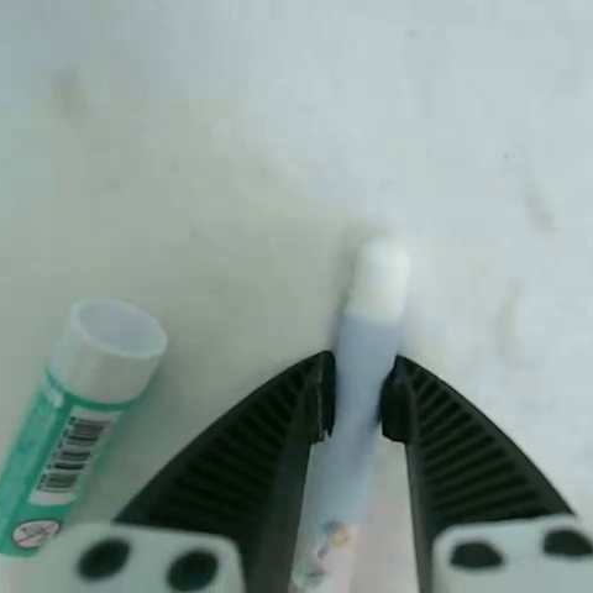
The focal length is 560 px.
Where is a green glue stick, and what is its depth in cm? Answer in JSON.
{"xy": [108, 352], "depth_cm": 11.4}
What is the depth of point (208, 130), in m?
0.121
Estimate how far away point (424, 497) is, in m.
0.094
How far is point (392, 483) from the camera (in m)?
0.144
